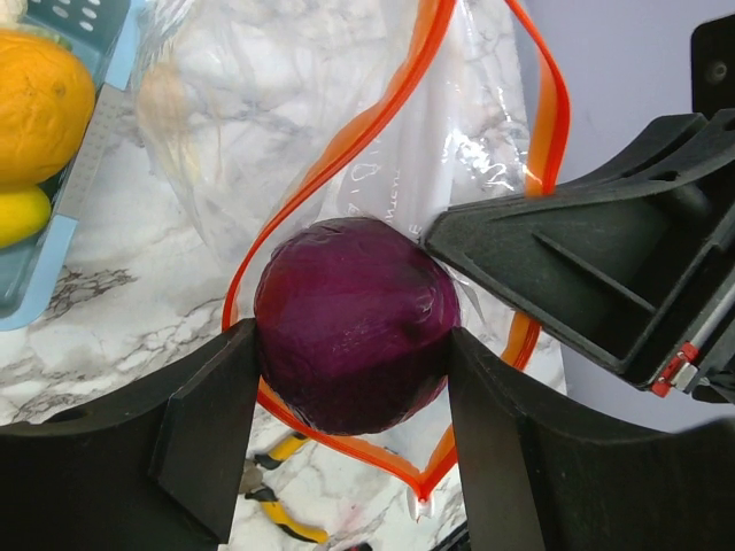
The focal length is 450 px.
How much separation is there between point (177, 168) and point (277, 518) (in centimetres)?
30.6

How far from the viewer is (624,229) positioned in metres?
0.153

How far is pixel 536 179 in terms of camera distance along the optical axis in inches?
5.91

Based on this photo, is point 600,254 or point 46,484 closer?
point 46,484

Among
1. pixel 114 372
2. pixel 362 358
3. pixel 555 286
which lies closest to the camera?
pixel 362 358

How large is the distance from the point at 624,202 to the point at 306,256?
108mm

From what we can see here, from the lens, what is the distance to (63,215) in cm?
23.8

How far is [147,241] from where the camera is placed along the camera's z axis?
1.117 feet

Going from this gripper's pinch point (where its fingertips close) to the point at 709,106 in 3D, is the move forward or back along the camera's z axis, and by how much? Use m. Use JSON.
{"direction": "forward", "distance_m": 0.043}

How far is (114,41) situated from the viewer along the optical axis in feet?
0.874

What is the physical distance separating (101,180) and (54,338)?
0.115 meters

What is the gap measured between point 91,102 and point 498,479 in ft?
0.877

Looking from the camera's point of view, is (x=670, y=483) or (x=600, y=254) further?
(x=600, y=254)

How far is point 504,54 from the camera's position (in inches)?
24.47

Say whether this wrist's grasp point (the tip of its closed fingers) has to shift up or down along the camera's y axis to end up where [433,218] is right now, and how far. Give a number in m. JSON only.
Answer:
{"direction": "up", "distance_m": 0.039}

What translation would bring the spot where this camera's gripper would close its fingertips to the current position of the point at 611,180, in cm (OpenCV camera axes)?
(9.3, -5.5, 1.1)

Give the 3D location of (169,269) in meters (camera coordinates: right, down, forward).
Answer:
(-0.157, -0.009, 0.349)

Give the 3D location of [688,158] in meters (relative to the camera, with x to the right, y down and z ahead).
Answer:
(0.107, -0.041, 0.149)

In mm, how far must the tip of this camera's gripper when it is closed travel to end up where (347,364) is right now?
24

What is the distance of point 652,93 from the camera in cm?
55.1

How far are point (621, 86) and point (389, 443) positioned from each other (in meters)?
0.529

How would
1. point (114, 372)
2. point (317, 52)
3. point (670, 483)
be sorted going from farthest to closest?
point (317, 52), point (114, 372), point (670, 483)

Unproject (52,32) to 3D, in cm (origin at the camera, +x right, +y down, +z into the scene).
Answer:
(-21.3, -16.7, 29.8)

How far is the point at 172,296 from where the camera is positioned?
351 millimetres

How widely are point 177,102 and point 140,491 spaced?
1.164 ft

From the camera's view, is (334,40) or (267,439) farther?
(334,40)

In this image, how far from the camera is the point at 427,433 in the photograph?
1.531ft
